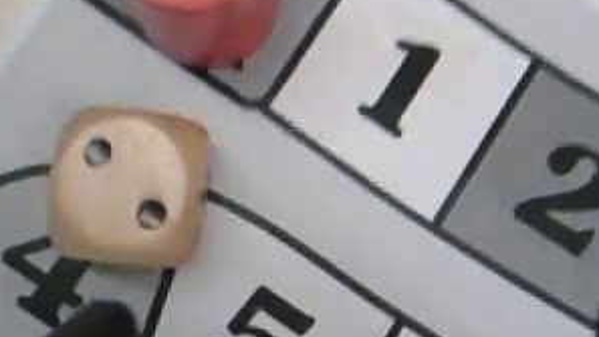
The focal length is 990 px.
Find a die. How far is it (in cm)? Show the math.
Location: (128, 174)
Opposite edges: (117, 264), (139, 110)
Span in pixels = sqrt((139 - 117)^2 + (264 - 110)^2) = 156 px
Actual span ≈ 3.0 cm
Depth = focal length * actual span / span in pixels = 990 * 3.0 / 156 = 19.0 cm
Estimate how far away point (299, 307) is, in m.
0.223
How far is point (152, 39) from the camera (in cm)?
21.4
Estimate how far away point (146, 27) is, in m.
0.205
